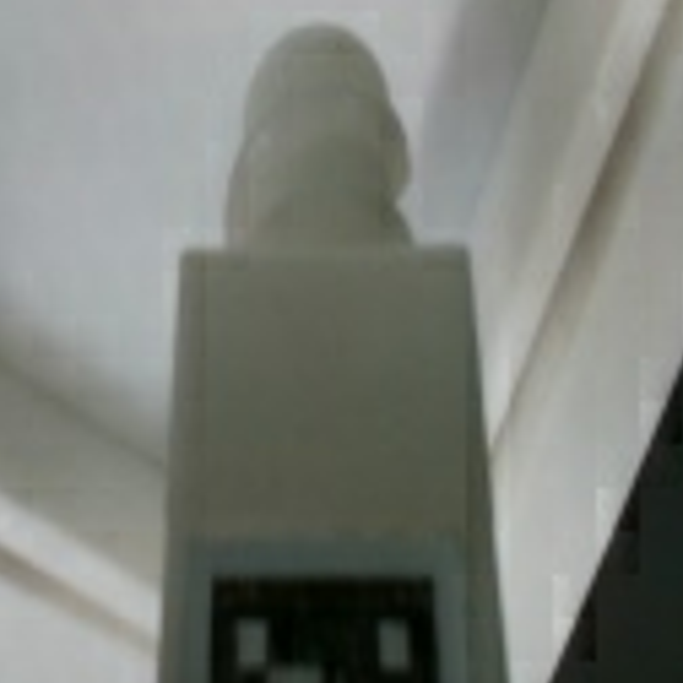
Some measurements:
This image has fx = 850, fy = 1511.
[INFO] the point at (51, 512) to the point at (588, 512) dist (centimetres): 10.7
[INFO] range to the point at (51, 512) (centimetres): 17.1
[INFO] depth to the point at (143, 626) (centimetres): 17.6
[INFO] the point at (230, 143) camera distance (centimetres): 17.7
